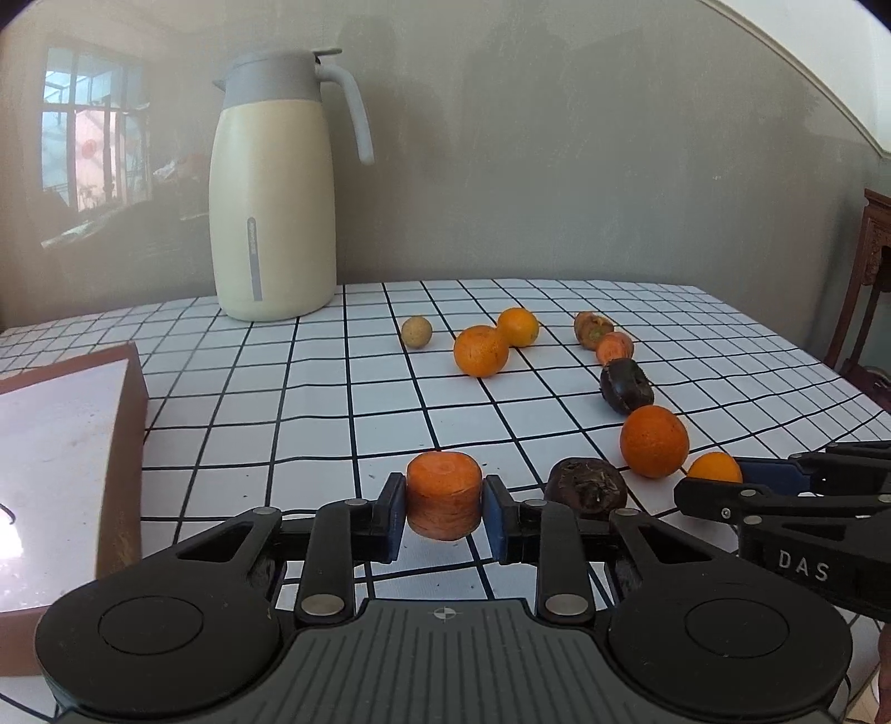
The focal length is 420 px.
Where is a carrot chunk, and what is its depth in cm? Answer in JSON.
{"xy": [444, 493], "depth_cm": 13.2}
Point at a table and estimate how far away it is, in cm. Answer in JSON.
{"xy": [251, 401], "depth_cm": 26.4}
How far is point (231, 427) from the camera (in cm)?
23.7
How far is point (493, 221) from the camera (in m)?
0.513
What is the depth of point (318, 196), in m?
0.353
